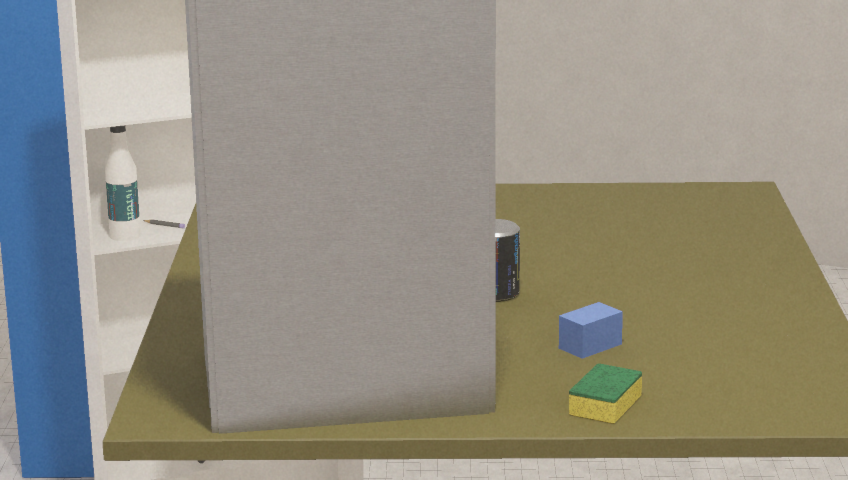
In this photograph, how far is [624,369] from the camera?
2513 mm

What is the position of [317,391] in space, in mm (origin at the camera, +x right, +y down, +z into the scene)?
(-137, 195, 2425)

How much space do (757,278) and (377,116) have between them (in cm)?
86.6

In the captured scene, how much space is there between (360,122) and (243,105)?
0.14m

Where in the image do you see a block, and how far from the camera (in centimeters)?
[590, 330], 263.4 centimeters

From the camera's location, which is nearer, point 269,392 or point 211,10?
point 211,10

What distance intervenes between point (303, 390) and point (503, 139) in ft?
11.67

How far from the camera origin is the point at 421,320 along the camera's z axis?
2.41 m

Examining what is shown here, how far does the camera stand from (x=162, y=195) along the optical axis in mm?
3773

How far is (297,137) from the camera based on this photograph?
230.7 cm

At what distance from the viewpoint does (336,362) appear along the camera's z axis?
241.5cm

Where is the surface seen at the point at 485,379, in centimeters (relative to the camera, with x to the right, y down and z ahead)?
(8.0, 18.2, 245.4)

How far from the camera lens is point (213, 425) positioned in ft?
7.95

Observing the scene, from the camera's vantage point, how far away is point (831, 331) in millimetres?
2721

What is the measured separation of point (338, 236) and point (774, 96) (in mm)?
3377

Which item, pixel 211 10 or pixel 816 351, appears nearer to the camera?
pixel 211 10

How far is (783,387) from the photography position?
2539 mm
